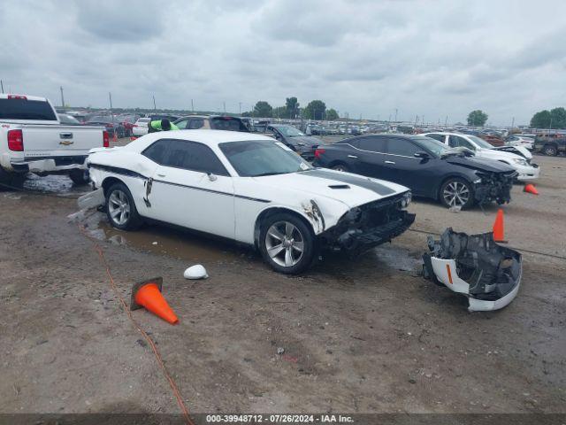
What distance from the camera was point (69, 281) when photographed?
484cm

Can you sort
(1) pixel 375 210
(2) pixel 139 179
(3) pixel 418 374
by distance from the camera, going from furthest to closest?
1. (2) pixel 139 179
2. (1) pixel 375 210
3. (3) pixel 418 374

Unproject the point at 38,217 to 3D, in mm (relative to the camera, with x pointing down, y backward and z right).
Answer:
(83, -7672, -4170)

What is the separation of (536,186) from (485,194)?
5620 millimetres

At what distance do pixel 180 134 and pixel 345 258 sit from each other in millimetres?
2823

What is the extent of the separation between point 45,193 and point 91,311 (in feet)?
22.1

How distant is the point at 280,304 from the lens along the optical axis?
438cm

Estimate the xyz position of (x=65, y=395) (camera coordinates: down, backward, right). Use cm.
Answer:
(119, -292, -141)

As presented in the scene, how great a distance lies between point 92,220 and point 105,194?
3.07 ft

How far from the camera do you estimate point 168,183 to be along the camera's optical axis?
19.6ft

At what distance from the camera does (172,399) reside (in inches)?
114

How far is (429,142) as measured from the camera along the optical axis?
10234 millimetres

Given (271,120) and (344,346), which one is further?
(271,120)

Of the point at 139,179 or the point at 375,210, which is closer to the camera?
the point at 375,210

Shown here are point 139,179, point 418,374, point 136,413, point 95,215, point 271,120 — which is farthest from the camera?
point 271,120

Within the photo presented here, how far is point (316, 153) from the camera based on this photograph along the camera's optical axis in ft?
36.2

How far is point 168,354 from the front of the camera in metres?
3.41

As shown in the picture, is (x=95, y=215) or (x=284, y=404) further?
(x=95, y=215)

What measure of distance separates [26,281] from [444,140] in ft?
40.8

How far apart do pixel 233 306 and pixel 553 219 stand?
7.33 m

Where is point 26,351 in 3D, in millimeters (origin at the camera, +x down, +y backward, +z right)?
(1057, -3436, -1955)

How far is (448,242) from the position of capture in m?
4.83

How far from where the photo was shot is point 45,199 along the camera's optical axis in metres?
9.12
